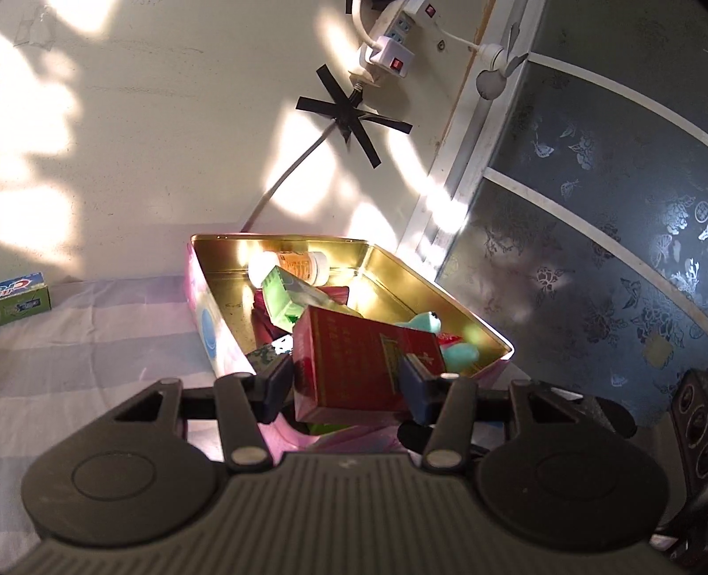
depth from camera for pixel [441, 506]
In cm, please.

4.7 centimetres

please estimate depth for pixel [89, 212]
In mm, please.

294 millimetres

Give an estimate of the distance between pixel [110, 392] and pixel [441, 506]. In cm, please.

28.0 centimetres

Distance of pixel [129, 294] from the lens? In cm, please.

33.7 centimetres

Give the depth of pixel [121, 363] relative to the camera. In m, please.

0.248 metres

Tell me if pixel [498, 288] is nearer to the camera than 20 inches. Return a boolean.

false

